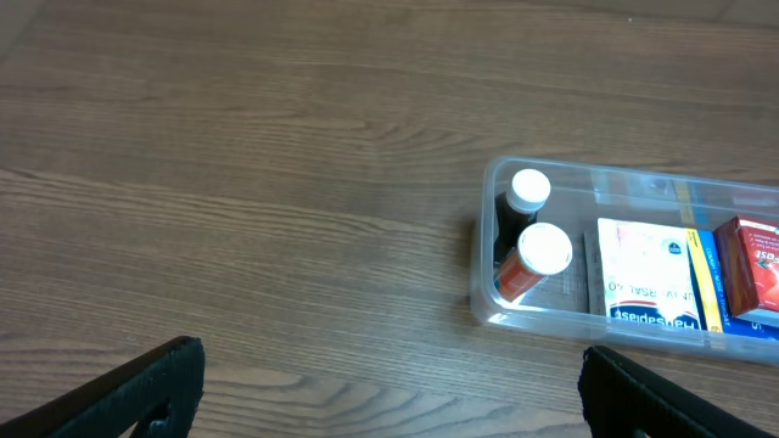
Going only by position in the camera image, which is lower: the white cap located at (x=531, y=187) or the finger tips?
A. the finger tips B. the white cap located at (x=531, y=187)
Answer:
A.
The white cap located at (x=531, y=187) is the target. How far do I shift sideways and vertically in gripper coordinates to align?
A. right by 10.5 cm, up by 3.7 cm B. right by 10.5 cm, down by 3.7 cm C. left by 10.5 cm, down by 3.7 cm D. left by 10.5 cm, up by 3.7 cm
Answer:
B.
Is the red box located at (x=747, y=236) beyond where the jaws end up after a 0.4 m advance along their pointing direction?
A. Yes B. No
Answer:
B.
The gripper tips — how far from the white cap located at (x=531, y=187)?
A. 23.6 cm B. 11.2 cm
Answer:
A.
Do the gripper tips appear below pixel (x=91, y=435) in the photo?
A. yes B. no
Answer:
B.
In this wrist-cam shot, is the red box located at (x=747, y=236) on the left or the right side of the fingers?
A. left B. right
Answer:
B.
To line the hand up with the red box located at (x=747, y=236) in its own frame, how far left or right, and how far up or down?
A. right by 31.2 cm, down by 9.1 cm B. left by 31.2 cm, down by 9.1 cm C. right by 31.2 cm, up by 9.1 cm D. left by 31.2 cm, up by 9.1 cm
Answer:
A.
